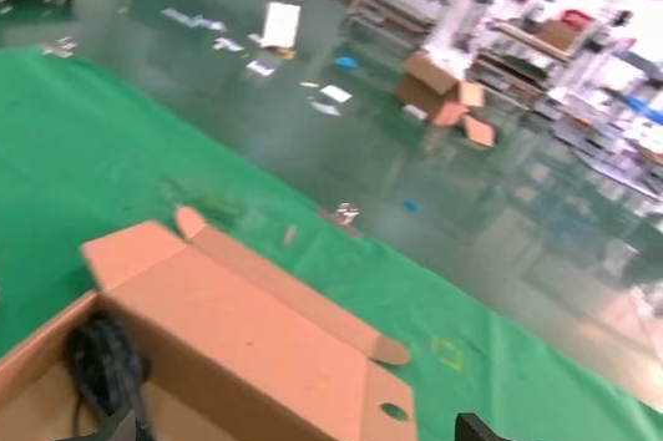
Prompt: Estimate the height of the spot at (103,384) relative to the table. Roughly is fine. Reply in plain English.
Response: It's 2 cm up.

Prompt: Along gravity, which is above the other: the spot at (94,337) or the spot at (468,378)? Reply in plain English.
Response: It's the spot at (94,337).

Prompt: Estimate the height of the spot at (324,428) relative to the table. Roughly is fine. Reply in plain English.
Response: It's 4 cm up.

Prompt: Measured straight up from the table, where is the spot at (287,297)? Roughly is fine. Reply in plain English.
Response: It's 0 cm up.

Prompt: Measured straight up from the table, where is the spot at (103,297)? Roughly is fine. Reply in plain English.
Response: Its height is 4 cm.

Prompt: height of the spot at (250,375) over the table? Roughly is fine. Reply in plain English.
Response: Its height is 4 cm.

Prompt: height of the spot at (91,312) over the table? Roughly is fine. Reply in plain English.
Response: Its height is 3 cm.

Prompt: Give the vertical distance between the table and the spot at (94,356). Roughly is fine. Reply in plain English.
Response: It's 3 cm up.

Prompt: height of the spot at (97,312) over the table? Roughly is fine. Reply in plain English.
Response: Its height is 3 cm.

